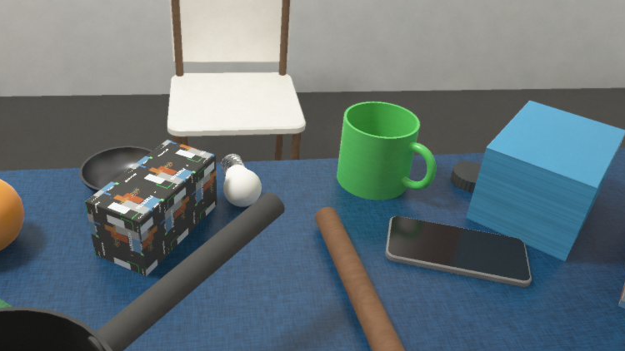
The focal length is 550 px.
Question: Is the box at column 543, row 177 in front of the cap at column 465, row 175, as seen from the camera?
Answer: Yes

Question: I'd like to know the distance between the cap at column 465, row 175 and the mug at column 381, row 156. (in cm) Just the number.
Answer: 13.1

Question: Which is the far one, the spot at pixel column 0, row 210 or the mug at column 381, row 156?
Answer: mug at column 381, row 156

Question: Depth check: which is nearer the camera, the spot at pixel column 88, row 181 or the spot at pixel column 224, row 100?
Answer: spot at pixel column 88, row 181

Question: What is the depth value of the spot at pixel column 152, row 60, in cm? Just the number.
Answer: 274.2

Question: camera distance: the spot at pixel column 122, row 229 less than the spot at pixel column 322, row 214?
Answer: Yes

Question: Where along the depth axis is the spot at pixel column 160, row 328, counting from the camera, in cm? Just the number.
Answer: 48.2

